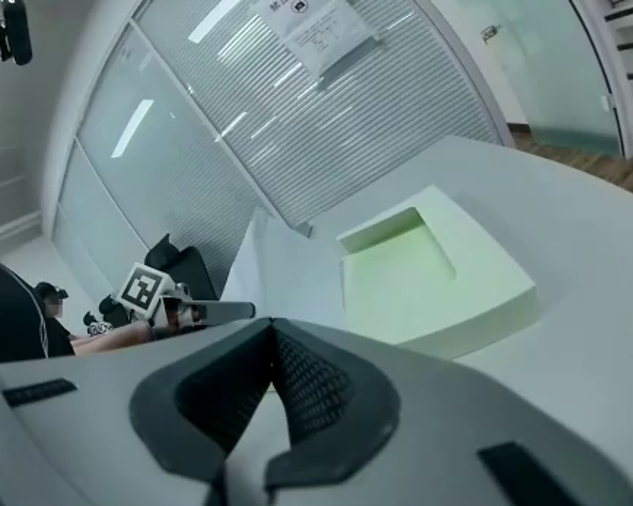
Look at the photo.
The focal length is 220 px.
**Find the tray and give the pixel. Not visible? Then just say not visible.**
(433, 270)

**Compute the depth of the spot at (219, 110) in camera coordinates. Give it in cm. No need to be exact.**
87cm.

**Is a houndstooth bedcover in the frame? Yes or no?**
No

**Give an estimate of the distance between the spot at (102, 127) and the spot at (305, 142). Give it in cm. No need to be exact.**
Roughly 155cm in a straight line.

